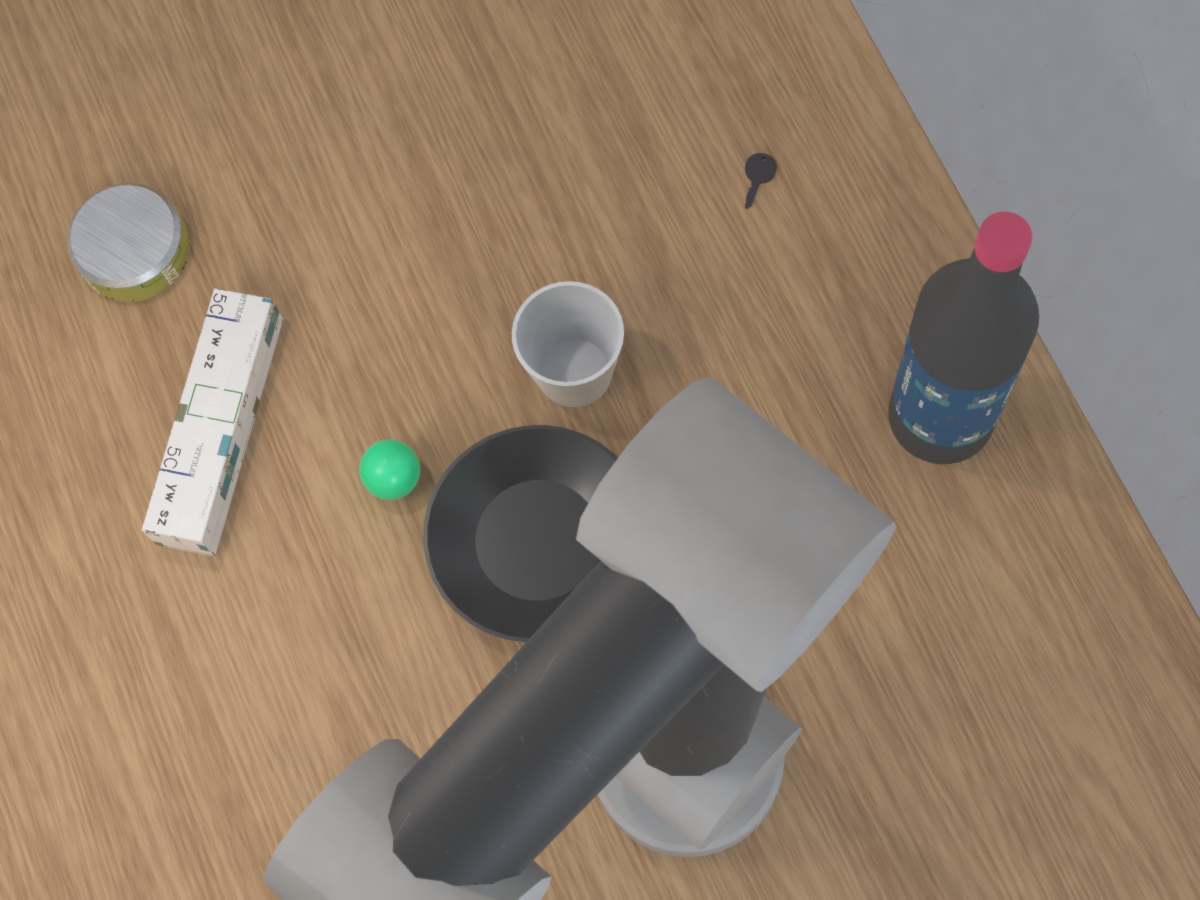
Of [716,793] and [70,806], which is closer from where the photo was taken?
[716,793]

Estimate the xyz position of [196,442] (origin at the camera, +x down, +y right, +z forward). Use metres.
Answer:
(-0.005, -0.284, 1.336)

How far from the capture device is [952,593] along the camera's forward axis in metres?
1.315

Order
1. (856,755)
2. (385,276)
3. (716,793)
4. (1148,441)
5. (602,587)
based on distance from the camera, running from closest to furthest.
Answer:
(602,587), (716,793), (856,755), (385,276), (1148,441)

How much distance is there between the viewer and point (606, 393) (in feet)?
4.509

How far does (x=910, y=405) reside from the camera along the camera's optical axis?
127.7 centimetres

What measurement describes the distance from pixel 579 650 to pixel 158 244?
26.05 inches

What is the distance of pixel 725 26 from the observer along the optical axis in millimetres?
1465

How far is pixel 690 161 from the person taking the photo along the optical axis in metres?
1.430

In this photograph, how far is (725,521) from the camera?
814 mm

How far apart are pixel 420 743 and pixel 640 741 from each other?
0.444 meters

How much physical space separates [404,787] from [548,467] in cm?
45.1

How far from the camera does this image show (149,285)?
139.5 cm

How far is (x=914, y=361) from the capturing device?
1.218m

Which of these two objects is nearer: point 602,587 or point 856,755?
point 602,587

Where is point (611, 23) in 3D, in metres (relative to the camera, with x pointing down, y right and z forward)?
(-0.330, 0.009, 1.471)

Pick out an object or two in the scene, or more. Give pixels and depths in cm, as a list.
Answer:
- ball (389,469): 132.0 cm
- key (758,173): 142.0 cm

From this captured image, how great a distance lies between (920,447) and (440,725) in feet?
1.262
